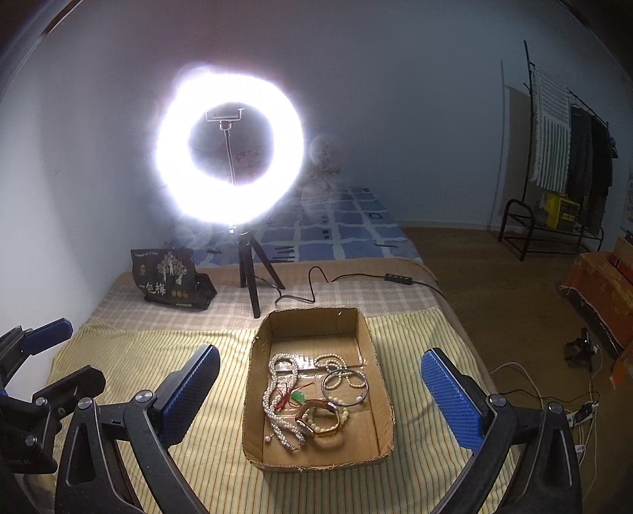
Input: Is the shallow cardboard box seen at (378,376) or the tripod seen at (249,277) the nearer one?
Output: shallow cardboard box
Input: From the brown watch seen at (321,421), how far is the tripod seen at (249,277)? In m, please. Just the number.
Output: 0.323
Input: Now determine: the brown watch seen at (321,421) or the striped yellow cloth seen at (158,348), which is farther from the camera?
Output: striped yellow cloth
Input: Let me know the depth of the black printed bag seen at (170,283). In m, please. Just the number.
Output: 0.506
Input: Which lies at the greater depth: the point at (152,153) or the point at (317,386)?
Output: point at (152,153)
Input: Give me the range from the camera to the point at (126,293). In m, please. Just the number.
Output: 0.577
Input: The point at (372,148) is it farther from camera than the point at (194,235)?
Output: Yes.
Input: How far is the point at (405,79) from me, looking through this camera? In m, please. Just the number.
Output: 1.192
